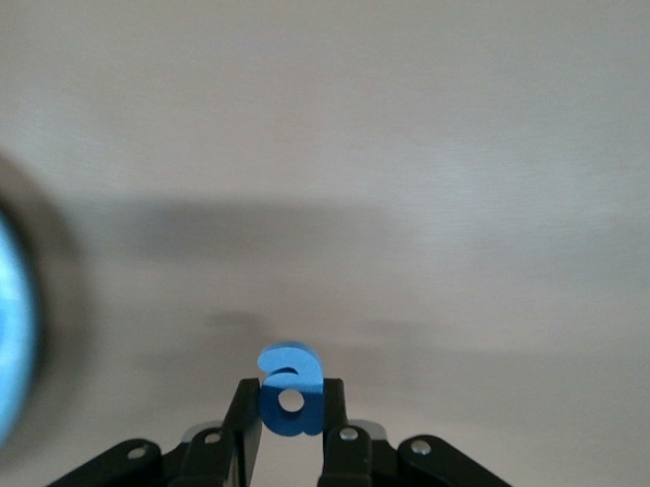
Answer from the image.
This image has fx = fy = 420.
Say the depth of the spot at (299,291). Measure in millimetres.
~212 millimetres
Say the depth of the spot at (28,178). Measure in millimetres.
~211 millimetres
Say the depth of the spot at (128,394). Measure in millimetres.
~218 millimetres
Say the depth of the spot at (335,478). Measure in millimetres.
~91 millimetres
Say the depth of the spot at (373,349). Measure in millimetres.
~213 millimetres
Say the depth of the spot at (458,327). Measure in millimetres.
~212 millimetres
